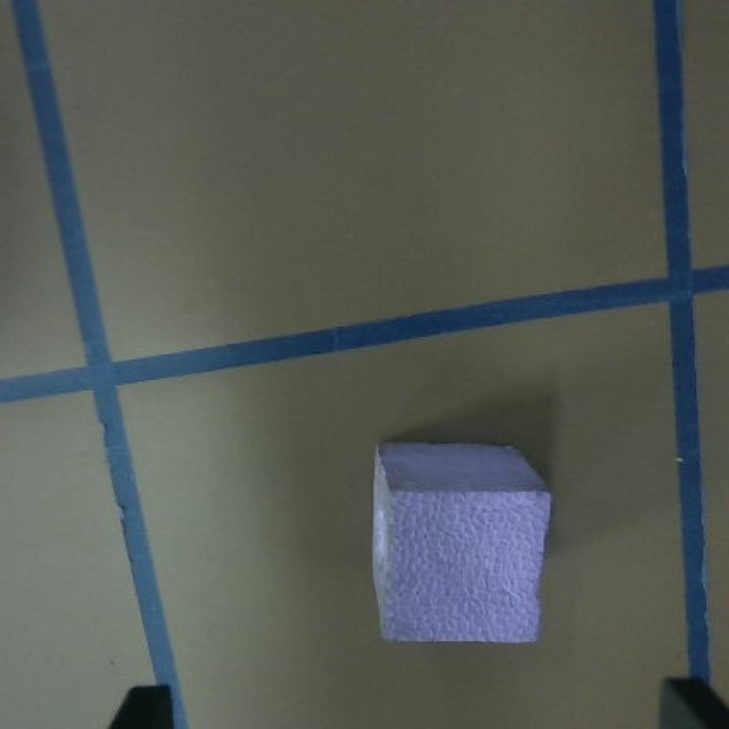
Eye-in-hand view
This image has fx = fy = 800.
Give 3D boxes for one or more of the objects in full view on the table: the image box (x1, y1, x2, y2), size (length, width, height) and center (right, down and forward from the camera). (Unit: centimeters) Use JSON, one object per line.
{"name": "purple foam cube", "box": [373, 442, 550, 643], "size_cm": [5.9, 5.9, 6.5], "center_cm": [3.3, 6.5, 31.0]}

